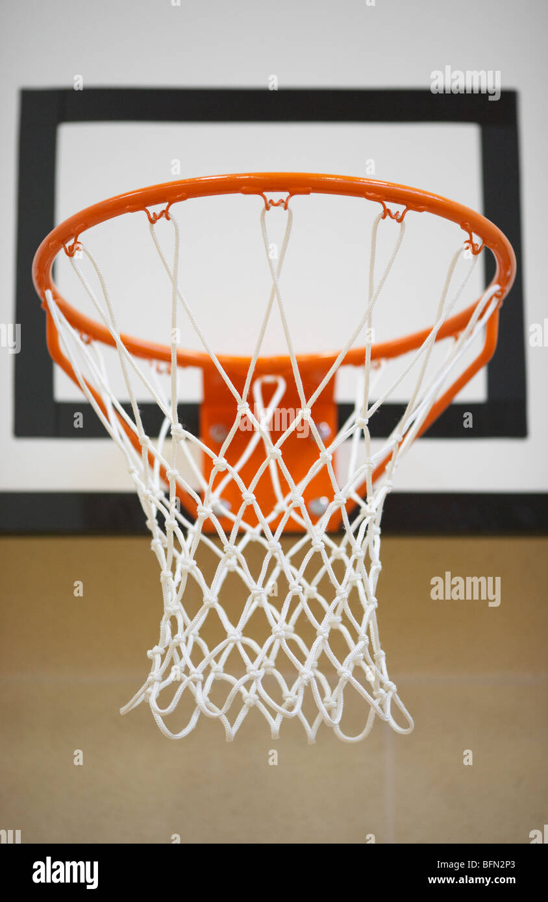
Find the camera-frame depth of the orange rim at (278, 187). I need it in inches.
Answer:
35.6
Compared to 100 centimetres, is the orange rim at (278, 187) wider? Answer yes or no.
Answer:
No
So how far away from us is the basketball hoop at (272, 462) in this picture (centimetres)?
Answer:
110.0
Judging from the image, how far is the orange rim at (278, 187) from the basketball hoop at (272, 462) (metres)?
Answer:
0.323
